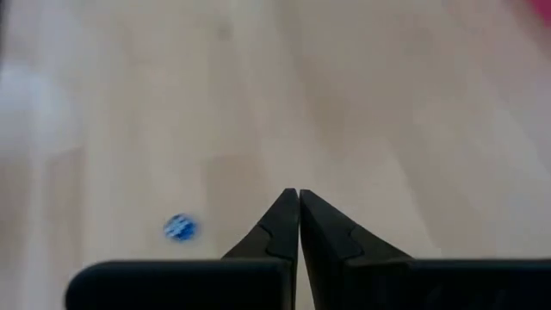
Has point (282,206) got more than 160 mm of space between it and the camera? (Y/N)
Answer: N
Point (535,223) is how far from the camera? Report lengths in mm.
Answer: 174 mm
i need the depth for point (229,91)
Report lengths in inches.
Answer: 9.1 in
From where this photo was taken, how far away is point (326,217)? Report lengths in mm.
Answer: 80 mm
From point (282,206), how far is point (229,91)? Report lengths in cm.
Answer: 16.4 cm
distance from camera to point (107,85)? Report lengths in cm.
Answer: 24.9 cm
